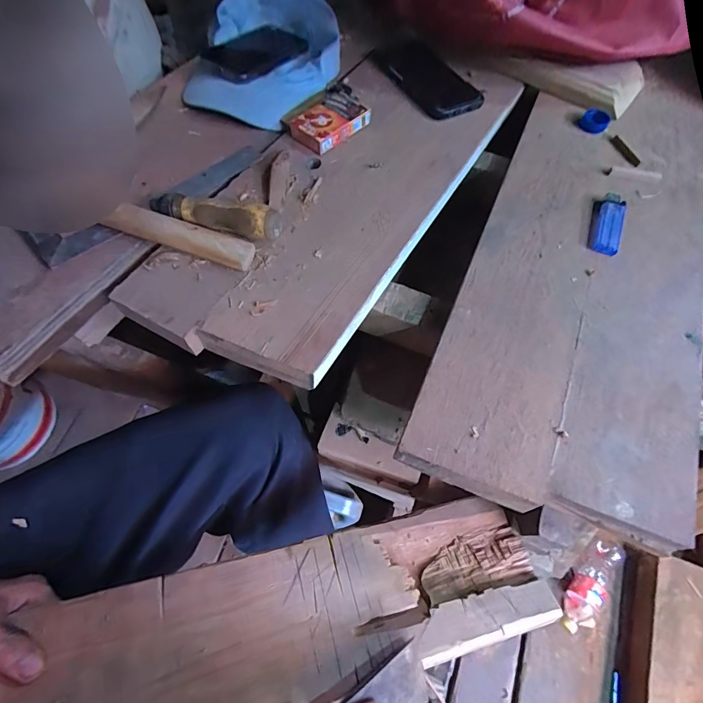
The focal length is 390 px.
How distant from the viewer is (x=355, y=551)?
0.362m

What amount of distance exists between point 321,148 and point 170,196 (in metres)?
0.175

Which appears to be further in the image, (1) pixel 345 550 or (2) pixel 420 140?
(2) pixel 420 140

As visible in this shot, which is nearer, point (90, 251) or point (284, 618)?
point (284, 618)

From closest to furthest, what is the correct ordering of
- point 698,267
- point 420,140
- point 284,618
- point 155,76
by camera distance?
point 284,618 → point 698,267 → point 420,140 → point 155,76

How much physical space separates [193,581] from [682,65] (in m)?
0.897

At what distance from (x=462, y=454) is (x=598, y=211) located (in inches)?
12.32

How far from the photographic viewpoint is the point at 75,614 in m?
0.309

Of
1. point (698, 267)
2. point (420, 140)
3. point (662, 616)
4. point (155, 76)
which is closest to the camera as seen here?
point (698, 267)

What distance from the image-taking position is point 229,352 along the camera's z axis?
366 mm

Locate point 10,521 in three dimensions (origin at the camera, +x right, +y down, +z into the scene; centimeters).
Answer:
(-29.9, 14.9, 34.4)

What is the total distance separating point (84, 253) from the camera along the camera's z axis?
0.387m

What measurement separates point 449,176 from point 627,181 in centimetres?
20.5

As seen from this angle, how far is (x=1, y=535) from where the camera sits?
0.339 m

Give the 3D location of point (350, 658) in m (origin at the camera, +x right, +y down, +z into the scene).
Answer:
(-0.001, 0.236, 0.302)

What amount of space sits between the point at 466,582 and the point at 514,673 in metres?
0.659

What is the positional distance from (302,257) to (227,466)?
0.225 m

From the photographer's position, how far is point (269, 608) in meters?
0.321

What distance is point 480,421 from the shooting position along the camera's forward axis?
323 mm

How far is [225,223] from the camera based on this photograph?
0.390 meters

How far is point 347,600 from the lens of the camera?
332mm

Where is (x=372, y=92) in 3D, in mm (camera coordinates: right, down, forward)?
(28, -342, 519)

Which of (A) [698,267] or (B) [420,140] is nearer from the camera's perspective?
(A) [698,267]
